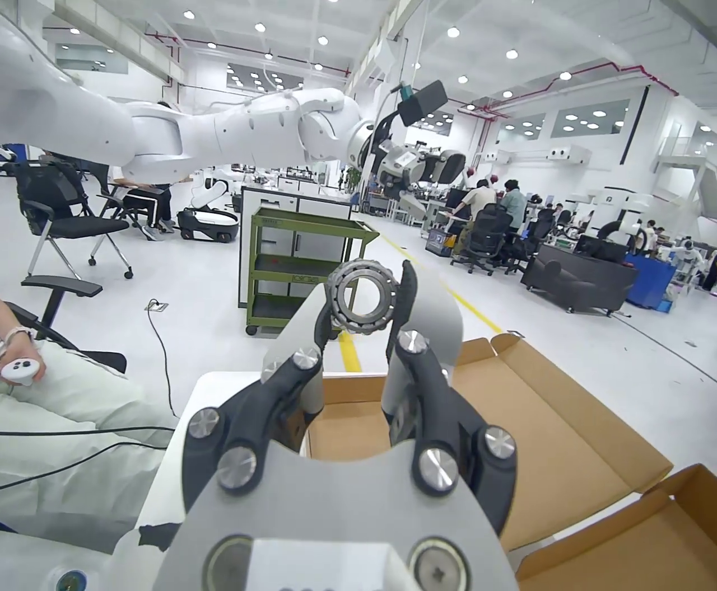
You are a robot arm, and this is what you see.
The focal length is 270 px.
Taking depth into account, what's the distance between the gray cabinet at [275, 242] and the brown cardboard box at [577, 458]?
Around 1740 millimetres.
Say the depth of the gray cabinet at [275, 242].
The camera is 1788 millimetres from the gray cabinet at [275, 242].
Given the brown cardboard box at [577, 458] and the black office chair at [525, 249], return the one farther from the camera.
The black office chair.
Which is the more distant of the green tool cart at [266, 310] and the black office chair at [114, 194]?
The black office chair is the farther one.
